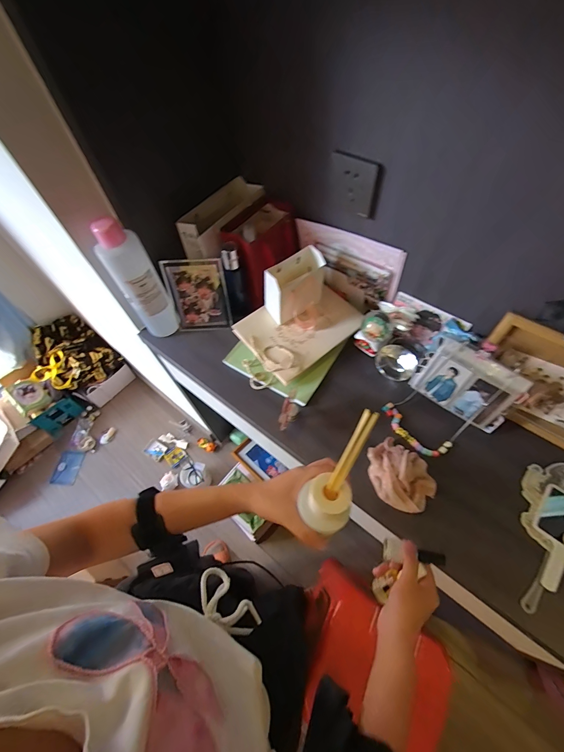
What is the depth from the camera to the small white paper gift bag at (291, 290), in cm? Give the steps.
Edge pixels: (263, 301), (326, 264)
Real span across the view ≈ 15.1 cm
Span in the image = √((326 - 263)² + (301 - 264)²) = 73 px
Focal length ≈ 310 px
Distance from the camera = focal length · real span / span in the image = 310 · 15.1 / 73 = 64.1 cm
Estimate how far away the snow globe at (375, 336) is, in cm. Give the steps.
Edge pixels: (386, 314), (361, 351)
Real span across the view ≈ 9.2 cm
Span in the image = √((386 - 361)² + (351 - 314)²) = 45 px
Distance from the camera = focal length · real span / span in the image = 310 · 9.2 / 45 = 63.4 cm
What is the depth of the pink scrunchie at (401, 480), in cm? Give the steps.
Edge pixels: (367, 449), (434, 497)
Real span across the view ≈ 14.0 cm
Span in the image = √((434 - 367)² + (497 - 449)²) = 82 px
Distance from the camera = focal length · real span / span in the image = 310 · 14.0 / 82 = 52.9 cm
